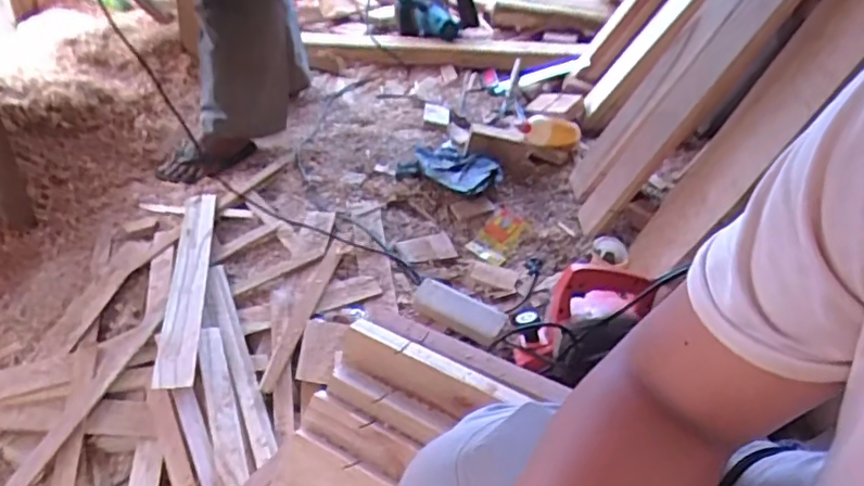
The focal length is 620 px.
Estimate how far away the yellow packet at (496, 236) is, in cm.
130.4
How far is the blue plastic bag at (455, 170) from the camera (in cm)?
146.2
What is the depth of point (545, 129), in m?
1.542
